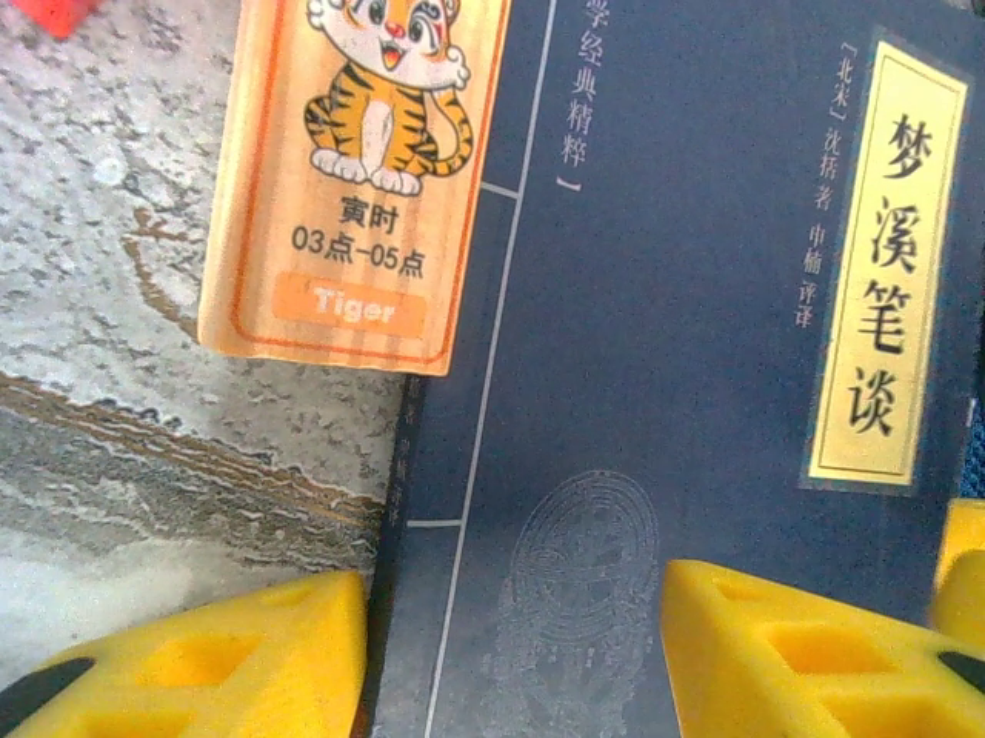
[request] From the camera's view, if the gripper moved a little rightward, would the space between it and the yellow title label located at (893,262) get smaller or larger?
[reply] smaller
[request] Measuring how far the yellow title label located at (893,262) is from the wooden tiger tag located at (356,171), with the tape's end hooked on the wooden tiger tag located at (356,171), which way does the tape run across the photo: right or left?
[reply] right
[request] Flicking between left and right images of a stereo camera here, which would appear to jump more: the yellow title label located at (893,262) or the wooden tiger tag located at (356,171)?
[reply] the wooden tiger tag
